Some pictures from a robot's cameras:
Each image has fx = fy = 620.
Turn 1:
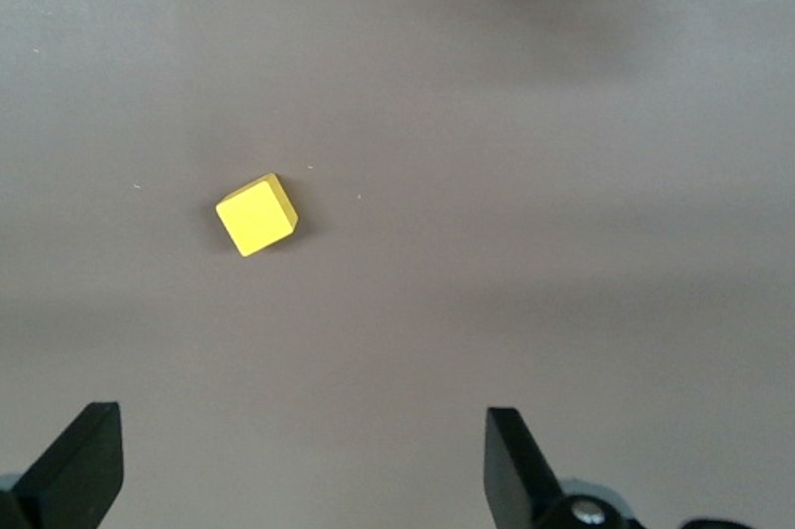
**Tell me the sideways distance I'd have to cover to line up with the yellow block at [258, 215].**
6.1 cm to the left

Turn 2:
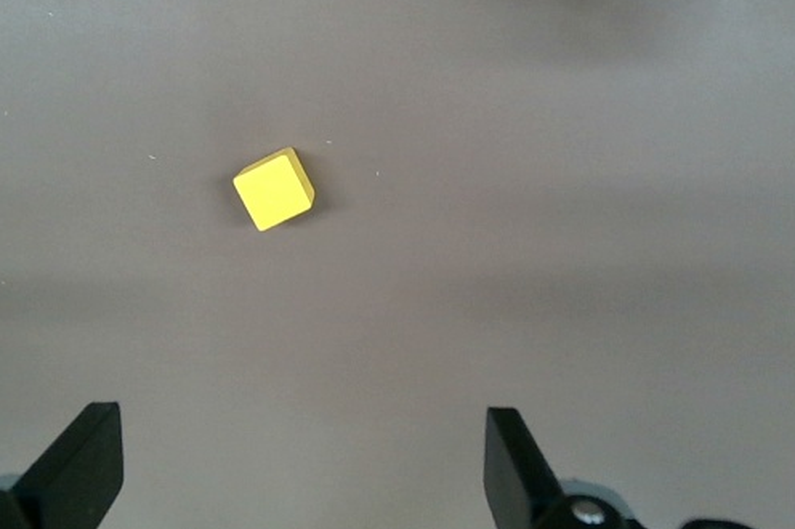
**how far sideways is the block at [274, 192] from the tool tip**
4.7 cm to the left

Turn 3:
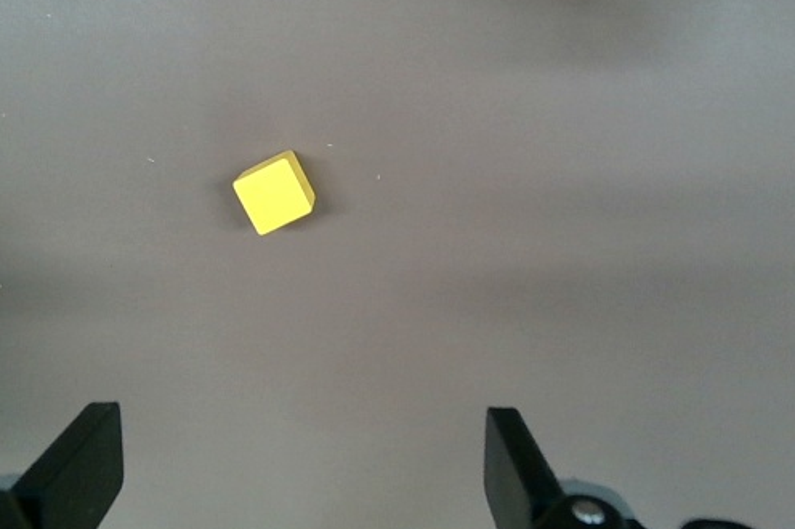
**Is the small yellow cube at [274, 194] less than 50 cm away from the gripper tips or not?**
Yes

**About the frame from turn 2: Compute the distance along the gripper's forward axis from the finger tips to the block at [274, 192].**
About 34.2 cm

